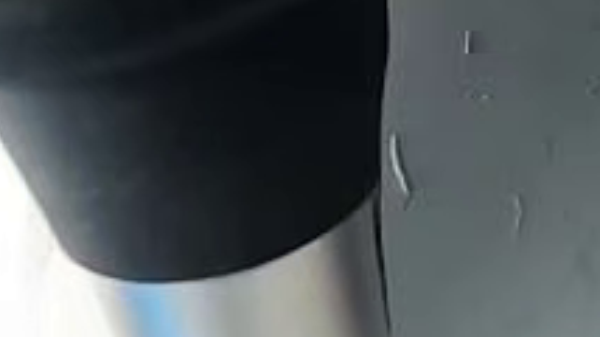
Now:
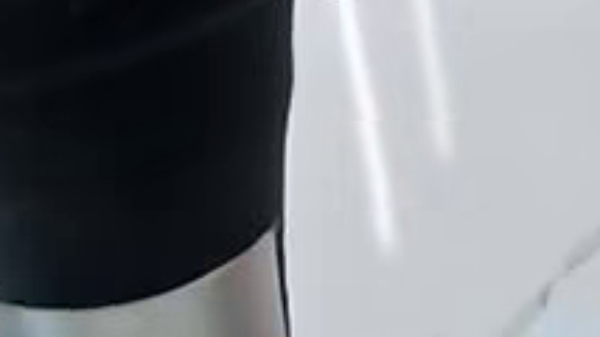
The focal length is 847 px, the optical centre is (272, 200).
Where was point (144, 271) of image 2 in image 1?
on the gripper
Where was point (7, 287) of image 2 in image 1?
on the gripper
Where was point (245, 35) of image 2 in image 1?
on the gripper
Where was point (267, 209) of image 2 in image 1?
on the gripper
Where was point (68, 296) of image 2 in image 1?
on the gripper
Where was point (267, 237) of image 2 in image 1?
on the gripper
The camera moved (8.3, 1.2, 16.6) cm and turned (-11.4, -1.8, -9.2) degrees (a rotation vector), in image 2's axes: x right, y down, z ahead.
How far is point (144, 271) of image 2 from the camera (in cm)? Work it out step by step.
Same point in image 1: it moves with the camera, so can't triangulate
Estimated depth: about 5.9 cm
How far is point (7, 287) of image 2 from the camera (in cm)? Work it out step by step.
Same point in image 1: it moves with the camera, so can't triangulate
Estimated depth: about 5.7 cm
